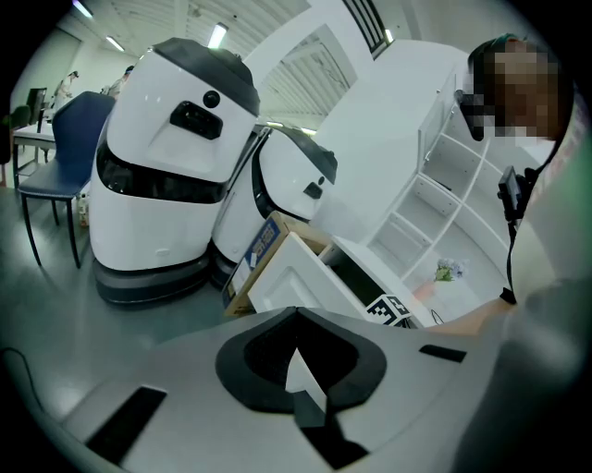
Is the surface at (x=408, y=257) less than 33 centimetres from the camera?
no
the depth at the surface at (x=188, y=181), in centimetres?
38.3 centimetres
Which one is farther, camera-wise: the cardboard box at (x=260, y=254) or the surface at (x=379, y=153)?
the surface at (x=379, y=153)
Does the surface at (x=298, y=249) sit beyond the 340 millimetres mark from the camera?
no
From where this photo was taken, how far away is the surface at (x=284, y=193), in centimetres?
68.3 centimetres
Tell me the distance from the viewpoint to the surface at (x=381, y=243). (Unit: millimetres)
828 millimetres
